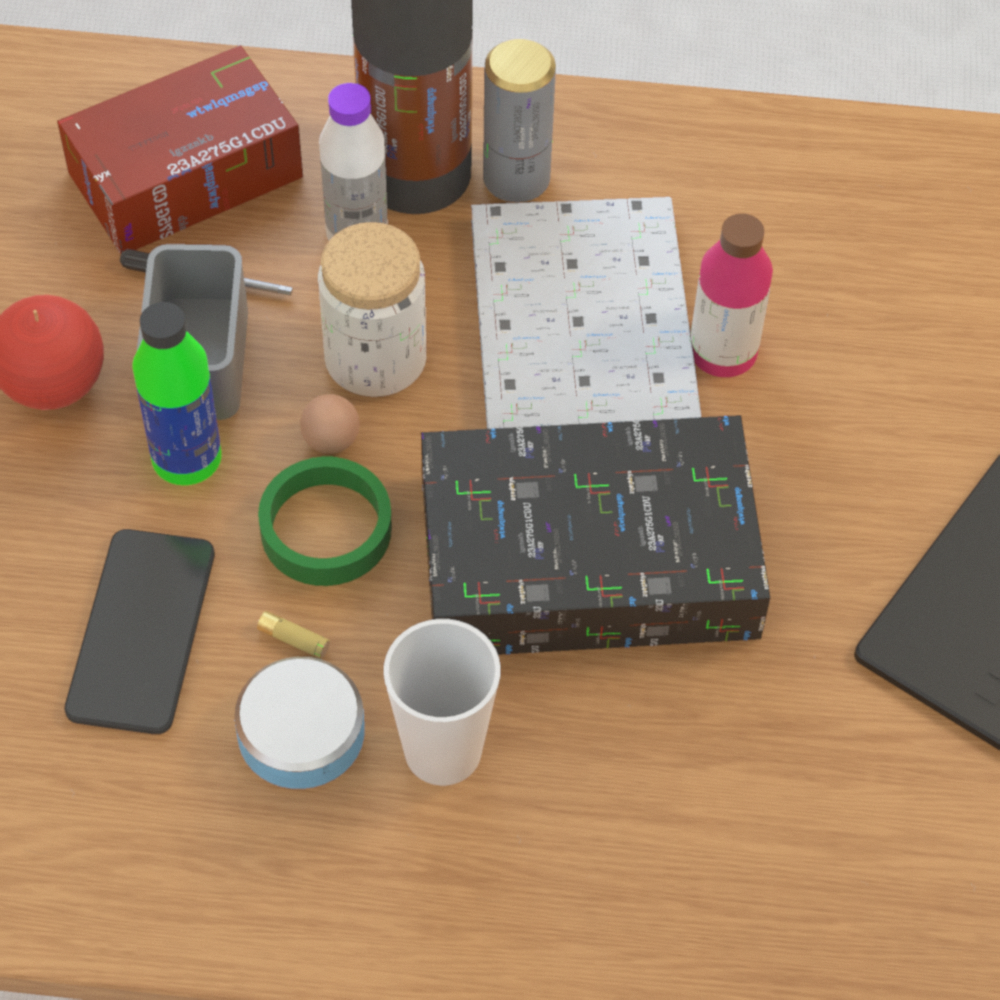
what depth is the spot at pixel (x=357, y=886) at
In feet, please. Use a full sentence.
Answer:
From the viewpoint of this photo, the spot at pixel (x=357, y=886) is 4.9 feet away.
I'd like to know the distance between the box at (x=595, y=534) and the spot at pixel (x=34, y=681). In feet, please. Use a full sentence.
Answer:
Going straight from the box at (x=595, y=534) to the spot at pixel (x=34, y=681) covers 1.3 feet.
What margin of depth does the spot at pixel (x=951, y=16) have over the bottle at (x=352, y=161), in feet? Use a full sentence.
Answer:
Behind the bottle at (x=352, y=161), at a greater camera distance, sits the spot at pixel (x=951, y=16), by 4.6 feet.
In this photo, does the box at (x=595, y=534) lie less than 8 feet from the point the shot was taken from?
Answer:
yes
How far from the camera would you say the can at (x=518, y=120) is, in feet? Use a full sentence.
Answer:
The camera is separated from the can at (x=518, y=120) by 5.6 feet.
